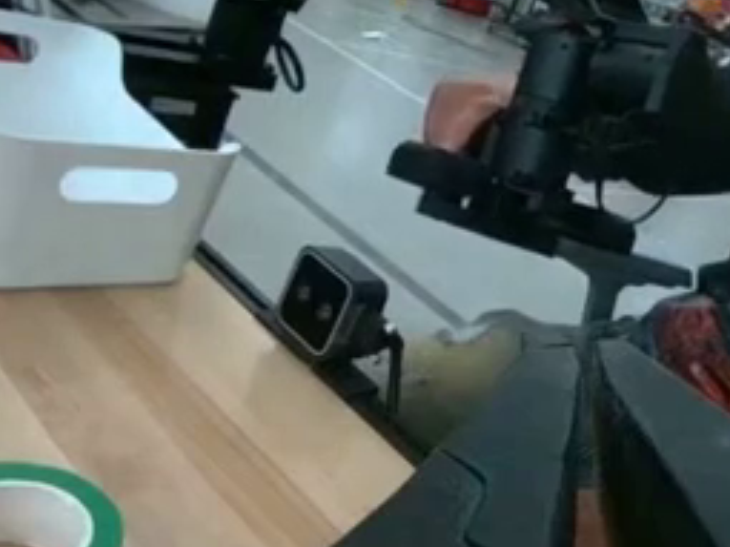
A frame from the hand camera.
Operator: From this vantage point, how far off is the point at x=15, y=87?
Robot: That's 58.7 centimeters.
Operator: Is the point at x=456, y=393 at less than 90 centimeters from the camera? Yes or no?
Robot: Yes
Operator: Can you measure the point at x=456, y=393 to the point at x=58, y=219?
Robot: My estimate is 21.6 centimeters.
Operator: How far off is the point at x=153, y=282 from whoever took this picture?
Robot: The point at x=153, y=282 sits about 50.6 centimeters away.
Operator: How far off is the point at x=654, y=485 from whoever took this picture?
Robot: Approximately 7.4 centimeters.
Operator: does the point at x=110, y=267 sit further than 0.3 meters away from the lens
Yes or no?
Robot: Yes
